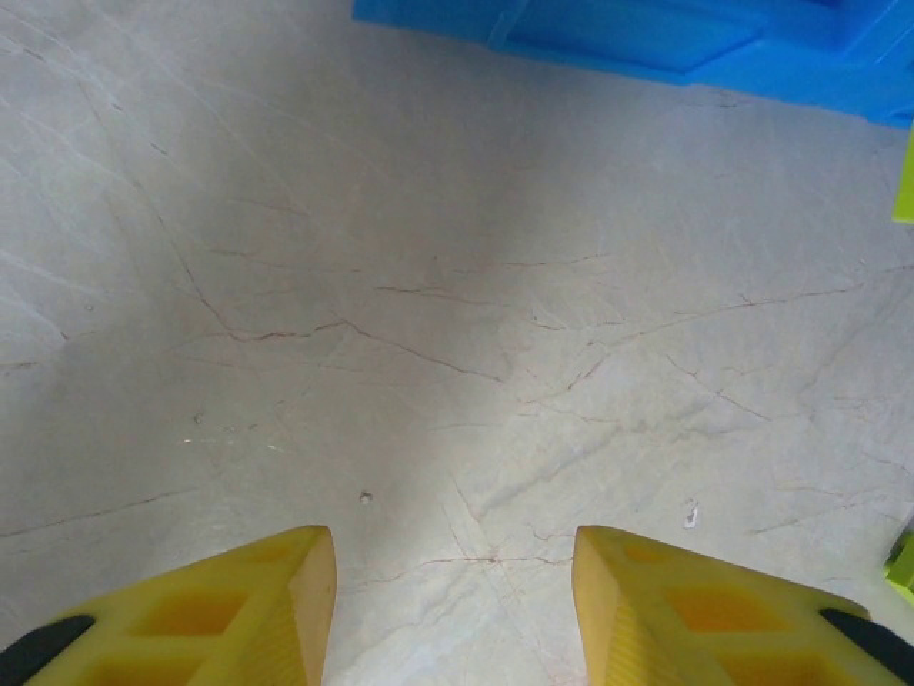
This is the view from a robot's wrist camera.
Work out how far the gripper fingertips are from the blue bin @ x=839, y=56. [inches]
About 7.1 in.
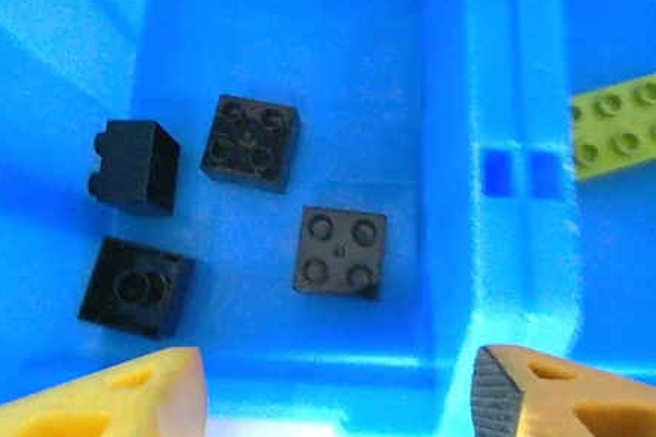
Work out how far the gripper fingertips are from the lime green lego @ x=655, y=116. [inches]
About 7.4 in.
